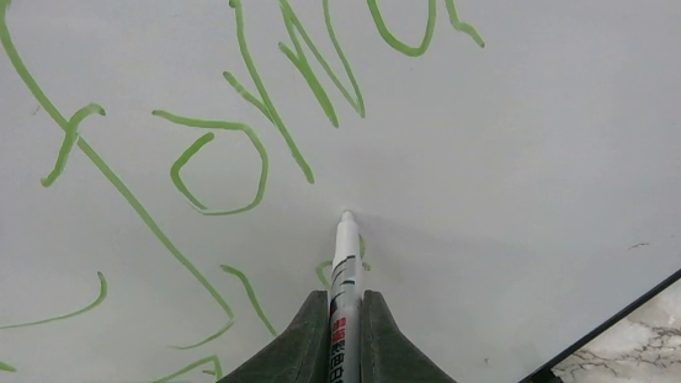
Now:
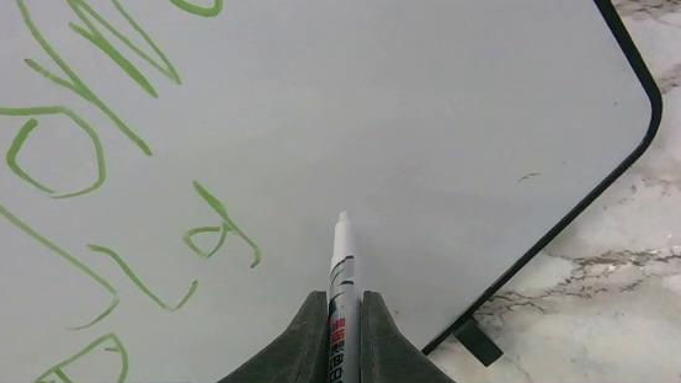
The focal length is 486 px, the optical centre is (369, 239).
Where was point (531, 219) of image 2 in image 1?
[628, 287]
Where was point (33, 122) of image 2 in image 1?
[210, 136]
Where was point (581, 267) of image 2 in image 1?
[659, 337]
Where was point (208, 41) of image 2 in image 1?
[403, 80]
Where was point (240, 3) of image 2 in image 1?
[445, 48]
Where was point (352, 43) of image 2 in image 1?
[531, 103]
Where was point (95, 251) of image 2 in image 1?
[226, 272]
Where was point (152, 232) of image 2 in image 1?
[288, 259]
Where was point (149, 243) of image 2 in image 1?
[282, 270]
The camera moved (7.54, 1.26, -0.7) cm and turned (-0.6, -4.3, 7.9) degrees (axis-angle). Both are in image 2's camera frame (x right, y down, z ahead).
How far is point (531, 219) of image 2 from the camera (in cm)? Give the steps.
Match in image 1: (628, 287)
Lens distortion: small
With the camera's turn undone = (628, 287) rotated by (0.6, 4.3, -7.9) degrees = (681, 244)
Shift in x = 681 − 531 = 150 px
Pixels from centre = 681 − 369 = 312 px
Depth = (focal length × move right − pixels from centre × move ahead) ÷ shift = (486 × 7.54 − 312 × (-0.7)) ÷ 150 = (3664.44 − (-218.4)) ÷ 150 = 3882.84 ÷ 150 = 25.9 cm
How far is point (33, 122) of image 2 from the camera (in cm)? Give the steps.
Match in image 1: (210, 136)
Lens distortion: small
With the camera's turn undone = (210, 136) rotated by (0.6, 4.3, -7.9) degrees = (236, 153)
Shift in x = 236 − 33 = 203 px
Pixels from centre = 236 − 369 = -133 px
Depth = (focal length × move right − pixels from centre × move ahead) ÷ shift = (486 × 7.54 − (-133) × (-0.7)) ÷ 203 = (3664.44 − 93.1) ÷ 203 = 3571.34 ÷ 203 = 17.6 cm
